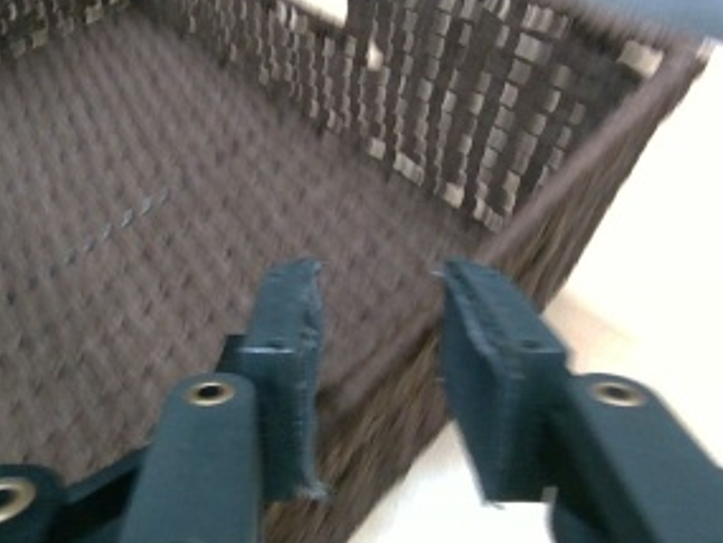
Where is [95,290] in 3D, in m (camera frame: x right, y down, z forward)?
(-0.127, 0.009, 0.254)

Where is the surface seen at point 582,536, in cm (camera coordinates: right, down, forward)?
(2.5, 3.0, 6.4)

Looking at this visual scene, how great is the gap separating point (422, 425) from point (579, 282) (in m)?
0.128

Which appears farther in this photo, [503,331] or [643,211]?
[643,211]

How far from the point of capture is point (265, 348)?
7.7cm

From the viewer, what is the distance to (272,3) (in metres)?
0.301

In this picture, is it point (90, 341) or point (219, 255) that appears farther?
point (219, 255)

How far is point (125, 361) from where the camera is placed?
23.3 cm

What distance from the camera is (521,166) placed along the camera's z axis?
24.8 centimetres

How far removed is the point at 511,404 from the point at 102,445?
191 mm

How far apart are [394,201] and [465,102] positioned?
0.061 metres

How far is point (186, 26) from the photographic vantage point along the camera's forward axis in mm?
360

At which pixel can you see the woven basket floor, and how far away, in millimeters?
(24,219), 278 millimeters

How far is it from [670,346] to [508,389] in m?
0.210

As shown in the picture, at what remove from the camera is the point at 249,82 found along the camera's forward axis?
342 millimetres

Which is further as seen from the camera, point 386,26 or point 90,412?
point 386,26

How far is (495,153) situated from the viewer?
254 mm

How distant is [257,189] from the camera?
0.292 m
